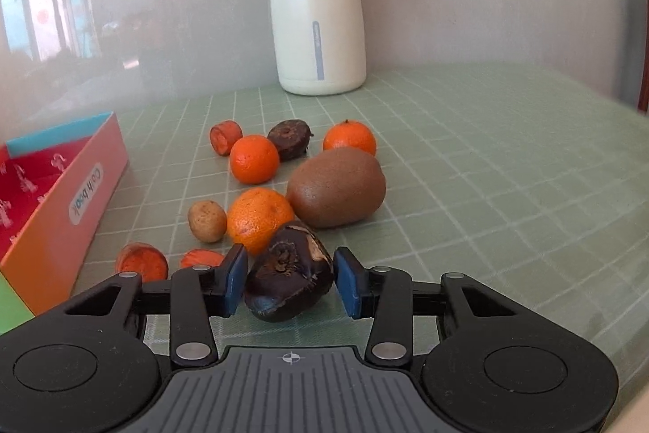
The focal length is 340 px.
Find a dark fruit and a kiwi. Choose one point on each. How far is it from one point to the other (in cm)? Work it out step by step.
Dark fruit: at (290, 279), depth ≈ 12.3 cm
Kiwi: at (337, 187), depth ≈ 18.5 cm
Offset in the image plane ≈ 4.2 cm
Depth offset = 18.5 - 12.3 = 6.2 cm
Total distance = sqrt(offset in the image plane^2 + depth offset^2) = sqrt(4.2^2 + 6.2^2) = 7.5 cm
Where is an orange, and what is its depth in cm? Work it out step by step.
Location: (258, 219)
Opposite edges: (231, 241), (281, 194)
Apparent size = sqrt((281 - 231)^2 + (241 - 194)^2) = 69 px
Real size ≈ 3.8 cm
Distance = focal length * real size / apparent size = 340 * 3.8 / 69 = 18.7 cm
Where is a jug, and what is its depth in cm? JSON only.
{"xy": [319, 9], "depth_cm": 37.6}
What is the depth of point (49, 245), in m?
0.155
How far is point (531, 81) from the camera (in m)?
0.435
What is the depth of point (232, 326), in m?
0.147
